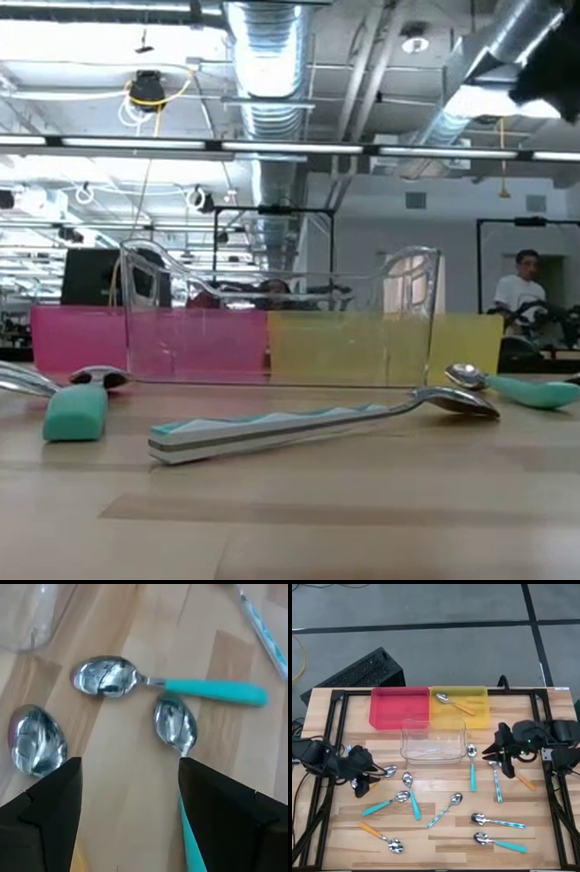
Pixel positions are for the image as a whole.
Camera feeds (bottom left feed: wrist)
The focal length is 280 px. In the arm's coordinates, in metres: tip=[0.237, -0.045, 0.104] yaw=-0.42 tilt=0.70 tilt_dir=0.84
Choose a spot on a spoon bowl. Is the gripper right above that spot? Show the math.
Spoon bowl: pixel (37, 739)
Where the gripper would land: (84, 790)
Offset right in the picture ≈ -0.039 m
Offset up in the picture ≈ 0.036 m
Picture right, in the arm's axes = (cos(yaw), sin(yaw)) = (cos(-0.42), sin(-0.42)) = (0.913, -0.408)
Picture up, in the arm's axes = (-sin(yaw), cos(yaw)) = (0.408, 0.913)
Move = offset right × picture right + offset up × picture up = -0.039 × (0.913, -0.408) + 0.036 × (0.408, 0.913) = (-0.021, 0.049) m
New position = tip + move = (0.237, -0.045) + (-0.021, 0.049) = (0.216, 0.004) m
Distance to move = √((-0.021)² + 0.049²) = 0.053 m
Lined up (within 0.02 m)? 0.053 ≥ 0.02, so no
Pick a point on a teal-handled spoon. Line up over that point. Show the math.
Teal-handled spoon: pixel (175, 724)
Where the gripper would land: (84, 790)
Offset right in the picture ≈ 0.077 m
Offset up in the picture ≈ 0.055 m
Picture right, in the arm's axes = (cos(yaw), sin(yaw)) = (cos(-0.42), sin(-0.42)) = (0.913, -0.408)
Picture up, in the arm's axes = (-sin(yaw), cos(yaw)) = (0.408, 0.913)
Move = offset right × picture right + offset up × picture up = 0.077 × (0.913, -0.408) + 0.055 × (0.408, 0.913) = (0.093, 0.019) m
New position = tip + move = (0.237, -0.045) + (0.093, 0.019) = (0.330, -0.026) m
Distance to move = √(0.093² + 0.019²) = 0.095 m
Lined up before the move (within 0.02 m)? 0.095 ≥ 0.02, so no
